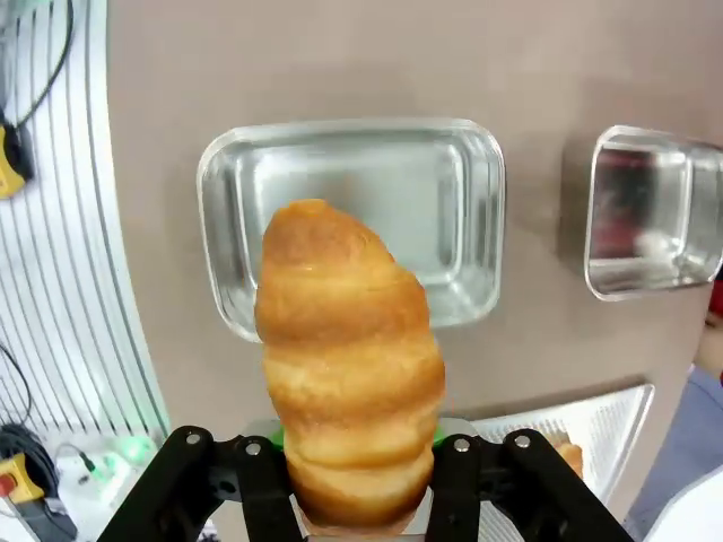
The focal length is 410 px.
Could you work out the distance between the spot at (663, 272) and the spot at (323, 17)? (Unit: cm)

35.3 centimeters

What's farther from the viewpoint: the spot at (663, 272) or the croissant seen at (345, 361)?

the spot at (663, 272)

How long would a straight line from the croissant seen at (345, 361) to the spot at (449, 483) be? (Unit: cm)

4.0 centimeters

How far is the spot at (237, 46) from the spot at (43, 478)? (Unit: cm)

75.0 centimeters

